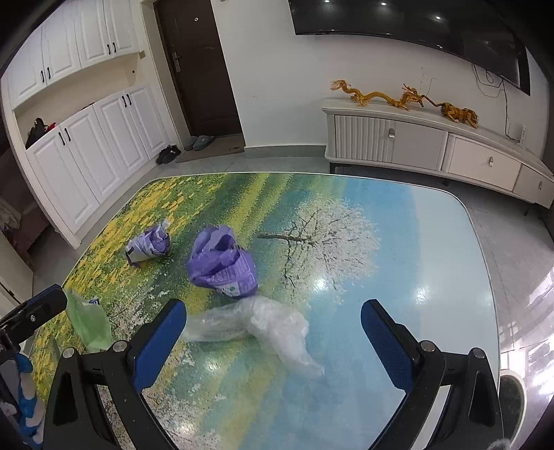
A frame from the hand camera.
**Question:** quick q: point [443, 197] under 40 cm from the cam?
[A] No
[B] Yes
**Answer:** B

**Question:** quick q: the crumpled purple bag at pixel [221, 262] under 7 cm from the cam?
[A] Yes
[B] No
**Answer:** B

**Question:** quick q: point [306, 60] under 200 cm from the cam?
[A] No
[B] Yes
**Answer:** B

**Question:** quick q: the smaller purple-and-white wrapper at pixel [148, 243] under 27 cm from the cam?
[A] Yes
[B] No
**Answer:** A

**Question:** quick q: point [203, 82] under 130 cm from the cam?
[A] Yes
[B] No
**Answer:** B

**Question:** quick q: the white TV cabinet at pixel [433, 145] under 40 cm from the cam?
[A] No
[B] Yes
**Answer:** A

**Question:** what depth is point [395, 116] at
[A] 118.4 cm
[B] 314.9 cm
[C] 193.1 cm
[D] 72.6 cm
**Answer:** D

